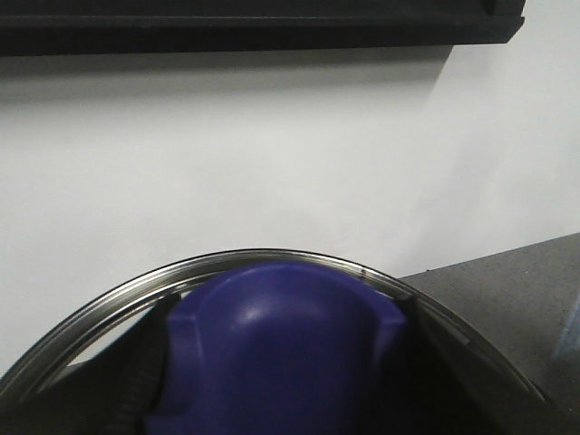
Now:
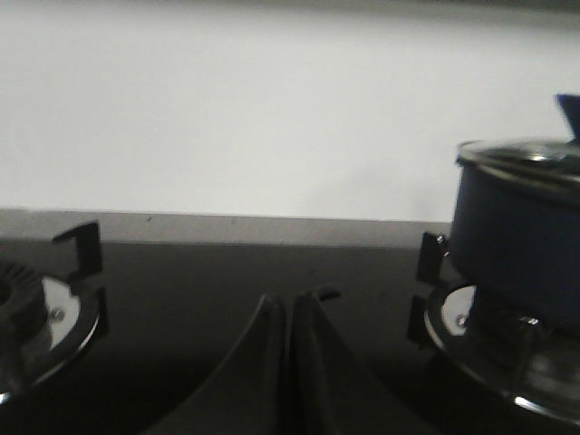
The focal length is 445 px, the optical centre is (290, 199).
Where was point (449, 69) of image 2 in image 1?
[268, 152]
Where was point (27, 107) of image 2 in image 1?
out of view
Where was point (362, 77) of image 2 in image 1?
[155, 180]
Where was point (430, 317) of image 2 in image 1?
out of view
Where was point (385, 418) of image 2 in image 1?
on the gripper
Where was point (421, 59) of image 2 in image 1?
[231, 146]
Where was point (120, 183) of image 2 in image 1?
out of view
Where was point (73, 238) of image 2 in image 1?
out of view
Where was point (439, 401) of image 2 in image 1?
out of view
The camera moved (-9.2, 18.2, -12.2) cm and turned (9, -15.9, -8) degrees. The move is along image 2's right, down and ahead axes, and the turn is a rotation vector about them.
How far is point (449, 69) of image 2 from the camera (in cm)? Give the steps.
In image 1: (268, 152)
Lens distortion: small
Corrected for the turn = (268, 152) rotated by (-9, 15.9, 8) degrees = (395, 228)
Disparity in y = 228 - 69 = 159 px
Pixels from centre = 228 - 199 = 29 px
Depth = (focal length * move down - pixels from centre * move ahead) / disparity = (445 * 18.2 - 29 * (-12.2)) / 159 = (8099 - (-353.8)) / 159 = 8452.8 / 159 = 53.2 cm
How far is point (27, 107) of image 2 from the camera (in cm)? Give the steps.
In image 1: out of view, so can't triangulate
Depth ~ 50.7 cm
